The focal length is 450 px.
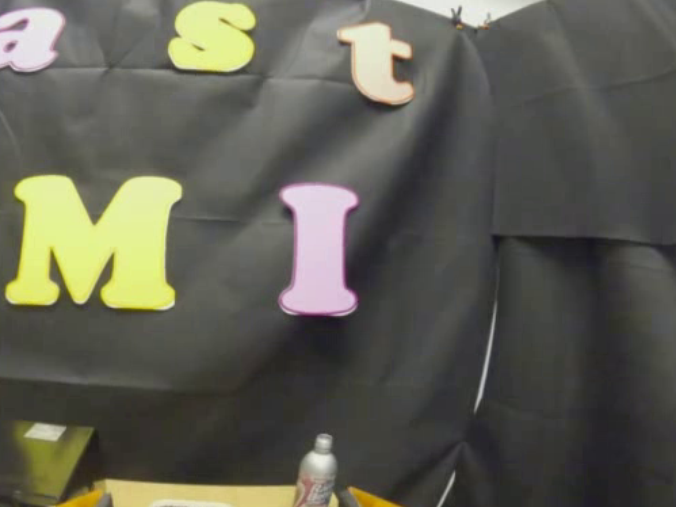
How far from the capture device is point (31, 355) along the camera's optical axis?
0.67 meters

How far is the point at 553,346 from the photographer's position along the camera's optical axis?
795 millimetres

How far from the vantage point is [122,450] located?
70.2 centimetres

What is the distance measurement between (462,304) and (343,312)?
290mm

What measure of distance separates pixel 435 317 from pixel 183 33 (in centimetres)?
94.8

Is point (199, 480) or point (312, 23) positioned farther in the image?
point (312, 23)

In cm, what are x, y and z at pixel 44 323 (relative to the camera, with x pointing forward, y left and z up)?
(68.9, 55.7, -13.5)

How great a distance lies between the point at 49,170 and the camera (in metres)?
0.73

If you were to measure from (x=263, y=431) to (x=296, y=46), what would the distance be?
39.37 inches

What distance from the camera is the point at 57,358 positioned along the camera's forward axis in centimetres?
68.7

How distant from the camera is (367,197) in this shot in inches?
36.67

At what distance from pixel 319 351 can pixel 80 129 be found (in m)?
0.73

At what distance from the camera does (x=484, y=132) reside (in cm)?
106.6

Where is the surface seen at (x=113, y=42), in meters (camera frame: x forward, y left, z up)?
(0.814, 0.464, 0.593)

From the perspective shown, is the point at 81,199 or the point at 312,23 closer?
the point at 81,199

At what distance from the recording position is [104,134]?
0.79 meters

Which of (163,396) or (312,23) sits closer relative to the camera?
(163,396)

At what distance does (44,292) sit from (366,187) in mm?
704

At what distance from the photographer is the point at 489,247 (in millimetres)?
1012

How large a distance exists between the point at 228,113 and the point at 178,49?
0.792 feet

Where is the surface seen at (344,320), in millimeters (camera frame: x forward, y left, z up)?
(886, -15, -153)
